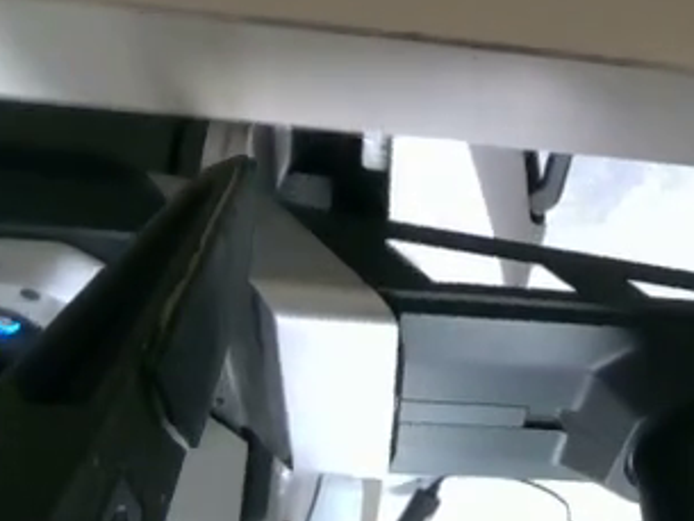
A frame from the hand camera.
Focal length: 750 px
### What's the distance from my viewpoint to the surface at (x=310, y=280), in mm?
about 304 mm

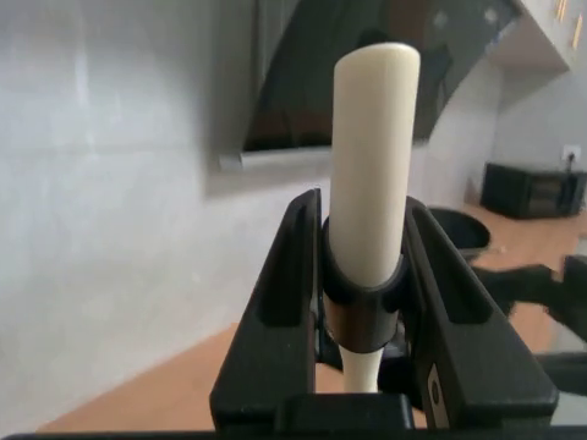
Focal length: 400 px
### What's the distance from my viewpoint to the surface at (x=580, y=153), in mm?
about 1644 mm

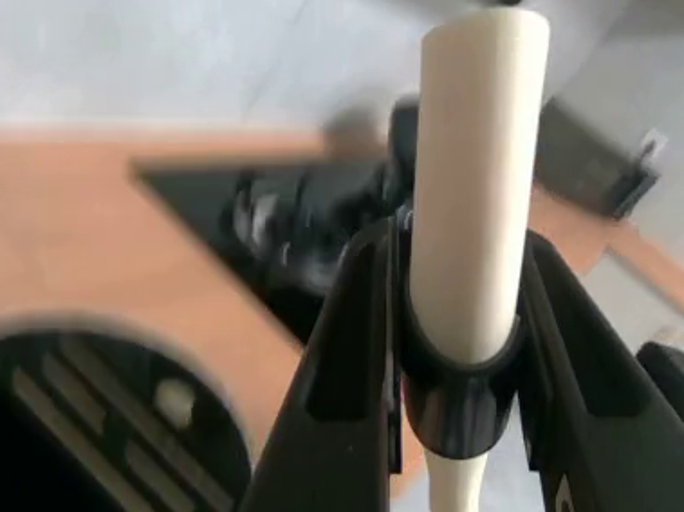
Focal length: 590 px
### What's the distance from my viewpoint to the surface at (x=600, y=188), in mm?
about 1657 mm

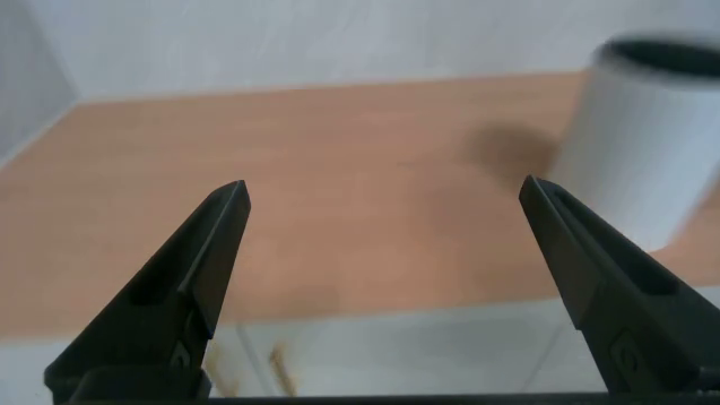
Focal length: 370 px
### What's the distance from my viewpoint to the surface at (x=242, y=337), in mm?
about 385 mm

